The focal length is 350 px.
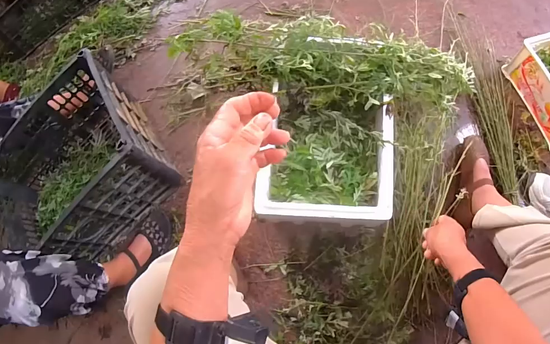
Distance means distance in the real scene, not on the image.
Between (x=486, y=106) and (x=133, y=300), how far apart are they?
0.915 metres

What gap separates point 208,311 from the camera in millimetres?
286

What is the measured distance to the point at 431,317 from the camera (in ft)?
2.246

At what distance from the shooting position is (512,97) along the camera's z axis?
0.789m

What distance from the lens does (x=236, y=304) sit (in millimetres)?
414

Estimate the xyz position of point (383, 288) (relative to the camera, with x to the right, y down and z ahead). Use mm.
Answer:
(233, 255, 699)

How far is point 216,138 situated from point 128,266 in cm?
55.1

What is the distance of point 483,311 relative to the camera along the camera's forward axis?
0.343 m

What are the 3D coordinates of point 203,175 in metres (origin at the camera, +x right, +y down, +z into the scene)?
(-0.060, 0.002, 0.284)

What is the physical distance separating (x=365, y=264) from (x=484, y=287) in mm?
400

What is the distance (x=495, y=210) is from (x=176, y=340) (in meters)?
0.572

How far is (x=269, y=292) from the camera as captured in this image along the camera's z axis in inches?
30.75

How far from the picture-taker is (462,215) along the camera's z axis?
0.703 meters

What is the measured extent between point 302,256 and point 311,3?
732 millimetres

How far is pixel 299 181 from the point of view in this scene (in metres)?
0.686

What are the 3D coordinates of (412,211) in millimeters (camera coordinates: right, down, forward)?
(300, 85, 714)

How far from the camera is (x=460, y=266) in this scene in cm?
44.0
